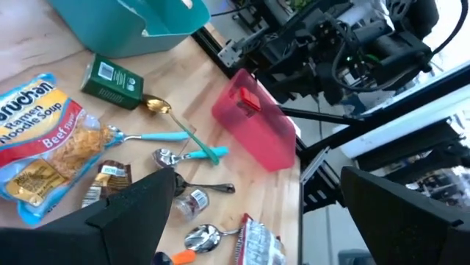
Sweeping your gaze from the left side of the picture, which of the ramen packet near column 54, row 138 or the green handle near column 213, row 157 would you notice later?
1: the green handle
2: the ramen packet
1: the green handle
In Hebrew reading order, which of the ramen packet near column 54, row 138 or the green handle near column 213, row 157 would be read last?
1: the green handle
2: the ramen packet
2: the ramen packet
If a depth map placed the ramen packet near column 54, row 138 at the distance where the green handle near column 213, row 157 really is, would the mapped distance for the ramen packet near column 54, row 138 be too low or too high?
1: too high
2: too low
1: too high
